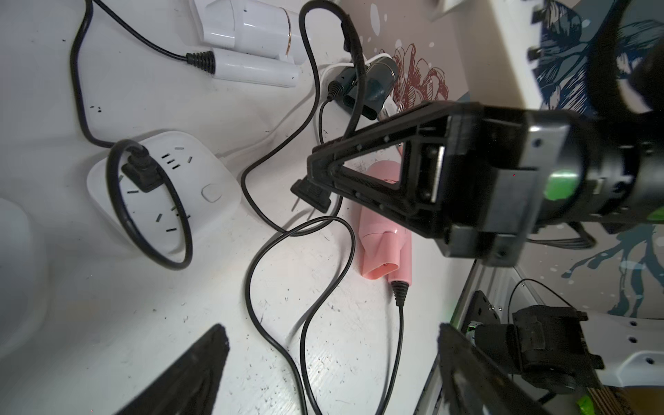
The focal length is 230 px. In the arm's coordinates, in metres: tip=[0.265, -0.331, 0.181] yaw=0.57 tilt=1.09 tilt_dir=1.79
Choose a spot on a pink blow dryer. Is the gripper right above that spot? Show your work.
Pink blow dryer: at (385, 252)
Where the gripper would land: (233, 341)
Offset right in the image ≈ 0.147 m
Offset up in the image ≈ 0.088 m
Image right, in the arm's axes = (cos(yaw), sin(yaw)) = (cos(0.57), sin(0.57)) = (0.842, 0.540)
Image up, in the arm's axes = (-sin(yaw), cos(yaw)) = (-0.540, 0.842)
Move = offset right · image right + offset up · image up = 0.147 · (0.842, 0.540) + 0.088 · (-0.540, 0.842) = (0.076, 0.153) m
New position = tip + move = (0.265, -0.331) + (0.076, 0.153) = (0.341, -0.178) m
Length of the move = √(0.076² + 0.153²) = 0.171 m
Lined up (within 0.02 m)? 0.171 ≥ 0.02, so no
